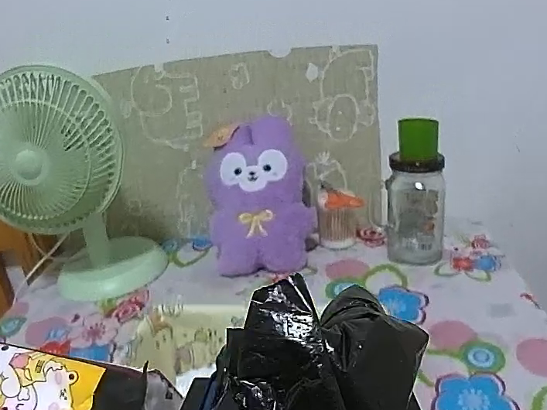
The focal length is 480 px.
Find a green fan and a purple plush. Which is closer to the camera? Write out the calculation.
Green fan: pixel (42, 144), depth ≈ 45.5 cm
Purple plush: pixel (262, 224), depth ≈ 59.7 cm
Depths: 45.5 < 59.7
Closer to the camera: green fan
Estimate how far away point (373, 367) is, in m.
0.097
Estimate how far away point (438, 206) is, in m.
0.573
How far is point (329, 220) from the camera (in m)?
0.650
